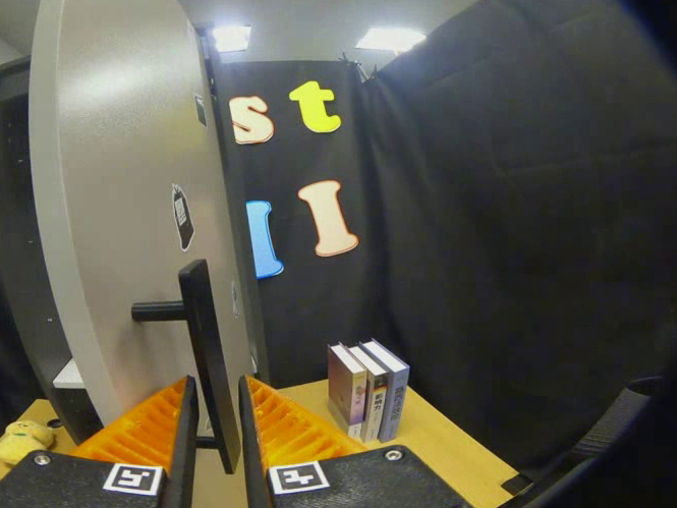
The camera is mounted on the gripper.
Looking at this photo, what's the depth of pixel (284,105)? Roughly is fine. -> Pixel (284,105) lies at roughly 103 cm from the camera.
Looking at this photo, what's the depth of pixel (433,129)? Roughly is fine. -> Pixel (433,129) lies at roughly 100 cm from the camera.
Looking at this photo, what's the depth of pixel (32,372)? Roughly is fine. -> Pixel (32,372) lies at roughly 60 cm from the camera.
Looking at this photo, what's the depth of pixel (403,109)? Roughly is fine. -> Pixel (403,109) lies at roughly 106 cm from the camera.
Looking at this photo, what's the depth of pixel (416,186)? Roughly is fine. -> Pixel (416,186) lies at roughly 106 cm from the camera.
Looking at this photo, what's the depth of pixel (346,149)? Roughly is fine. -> Pixel (346,149) lies at roughly 110 cm from the camera.
